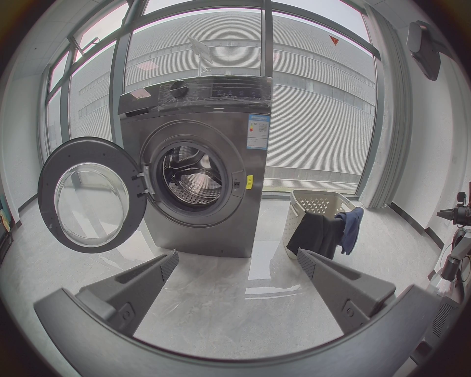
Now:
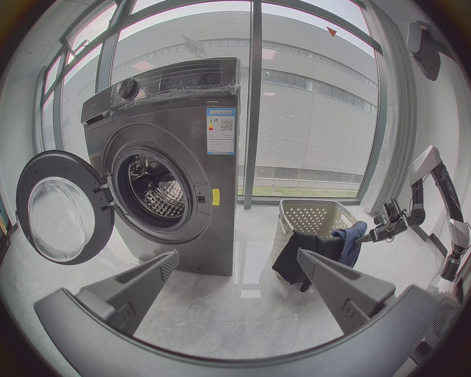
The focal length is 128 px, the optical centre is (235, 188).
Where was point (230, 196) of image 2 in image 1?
[260, 181]
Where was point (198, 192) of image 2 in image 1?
[234, 178]
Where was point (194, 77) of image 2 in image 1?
[241, 90]
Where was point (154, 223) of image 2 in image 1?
[186, 209]
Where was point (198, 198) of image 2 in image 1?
[233, 183]
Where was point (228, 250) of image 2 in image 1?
[252, 230]
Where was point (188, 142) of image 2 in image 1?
[232, 139]
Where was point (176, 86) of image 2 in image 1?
[226, 95]
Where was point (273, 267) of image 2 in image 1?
[287, 246]
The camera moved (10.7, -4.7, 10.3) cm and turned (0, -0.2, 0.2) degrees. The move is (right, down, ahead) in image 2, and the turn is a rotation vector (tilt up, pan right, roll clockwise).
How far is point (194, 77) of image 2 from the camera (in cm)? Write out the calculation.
Match in image 1: (241, 90)
Lens distortion: too large to triangulate
Depth by eye ≈ 22.1 cm
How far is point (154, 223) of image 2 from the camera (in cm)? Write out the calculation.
Match in image 1: (186, 209)
Lens distortion: too large to triangulate
Depth by eye ≈ 45.8 cm
